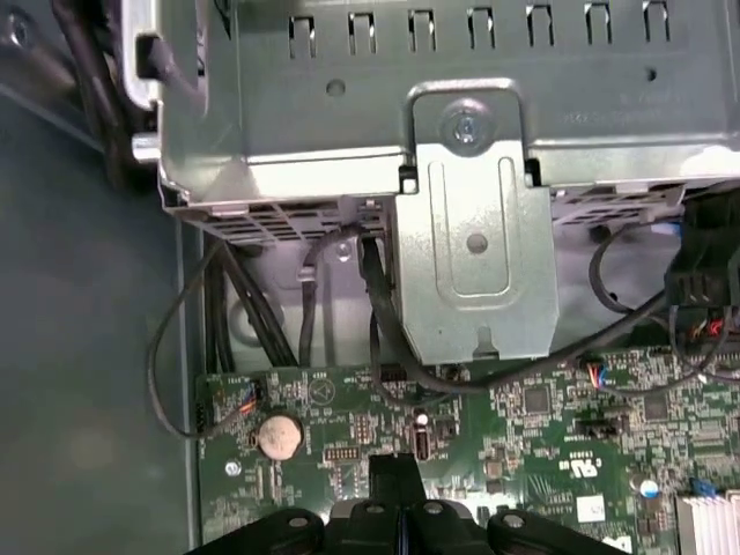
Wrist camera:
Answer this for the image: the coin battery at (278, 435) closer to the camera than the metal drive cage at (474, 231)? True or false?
False
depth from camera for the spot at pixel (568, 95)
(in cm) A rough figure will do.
14 cm
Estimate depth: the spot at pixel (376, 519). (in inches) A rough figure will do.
4 in
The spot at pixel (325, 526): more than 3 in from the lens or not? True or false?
True
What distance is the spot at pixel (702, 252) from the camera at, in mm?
163 mm
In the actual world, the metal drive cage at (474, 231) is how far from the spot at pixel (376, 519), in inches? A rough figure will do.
3 in
